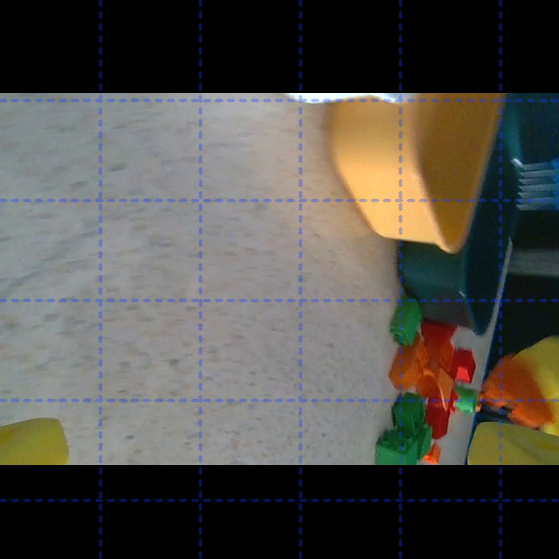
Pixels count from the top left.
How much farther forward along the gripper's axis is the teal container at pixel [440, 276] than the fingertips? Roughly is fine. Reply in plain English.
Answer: The forward offset of the teal container at pixel [440, 276] from the gripper's fingertips along the gripper's axis is 272mm.
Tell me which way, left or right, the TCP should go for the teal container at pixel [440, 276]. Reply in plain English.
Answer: To line up with the teal container at pixel [440, 276], the gripper must shift right.
